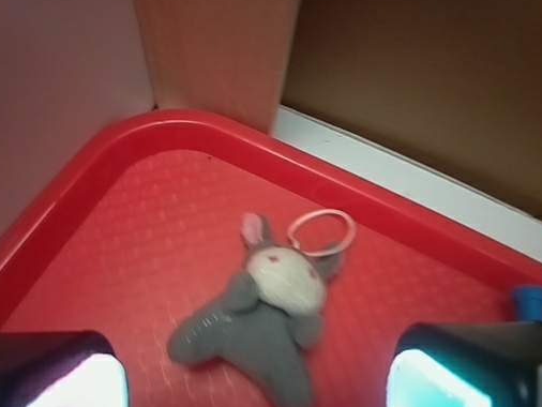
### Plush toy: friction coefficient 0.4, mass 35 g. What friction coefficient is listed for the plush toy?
The plush toy's listed friction coefficient is 0.4.

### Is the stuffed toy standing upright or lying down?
The stuffed toy is lying down.

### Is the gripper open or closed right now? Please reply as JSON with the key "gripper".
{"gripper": "open"}

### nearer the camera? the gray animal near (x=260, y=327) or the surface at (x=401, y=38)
the gray animal near (x=260, y=327)

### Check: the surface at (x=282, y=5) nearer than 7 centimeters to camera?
no

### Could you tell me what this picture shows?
A small gray plush animal with a pale face and a light-colored loop by its head lies on a red tray, with gripper fingers at the bottom corners and a bit of something blue at the right edge.

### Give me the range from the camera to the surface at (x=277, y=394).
around 12.8 centimeters

